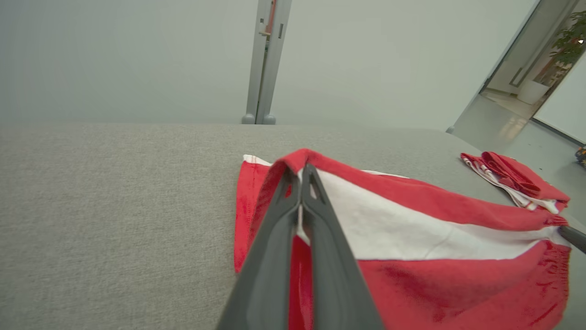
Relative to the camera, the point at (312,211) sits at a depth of 78 millimetres.
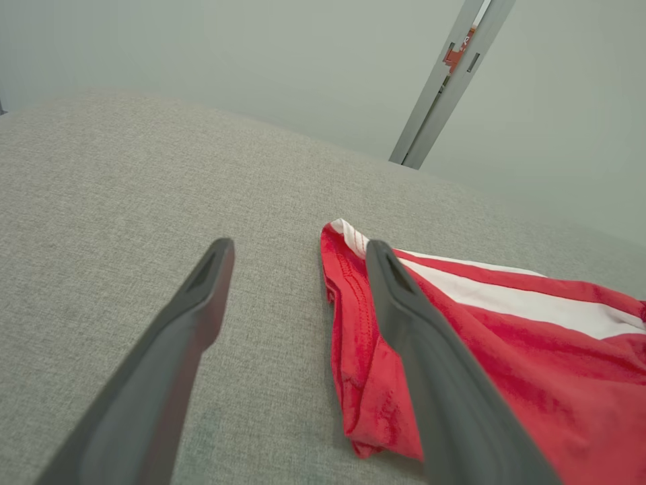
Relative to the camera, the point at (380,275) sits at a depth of 93 millimetres.
